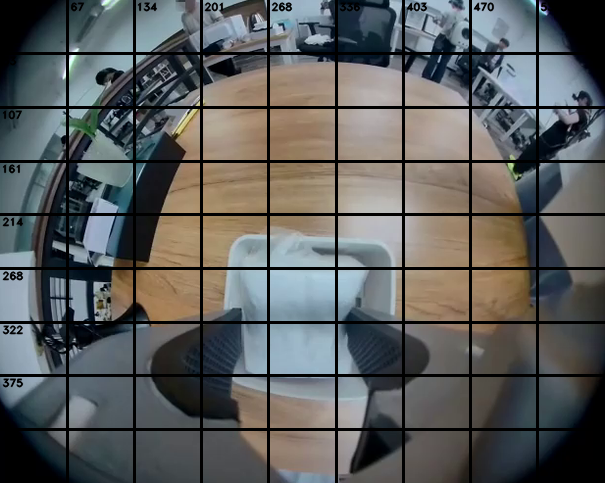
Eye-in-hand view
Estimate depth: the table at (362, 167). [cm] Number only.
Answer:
19.3
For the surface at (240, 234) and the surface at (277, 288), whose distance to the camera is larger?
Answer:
surface at (240, 234)
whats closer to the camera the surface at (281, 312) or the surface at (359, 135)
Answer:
surface at (281, 312)
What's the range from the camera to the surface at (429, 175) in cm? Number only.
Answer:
18.0
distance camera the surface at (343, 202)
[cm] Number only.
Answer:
18.6
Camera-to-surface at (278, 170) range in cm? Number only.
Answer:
20.6
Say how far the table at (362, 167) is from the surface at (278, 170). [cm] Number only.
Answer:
12.2
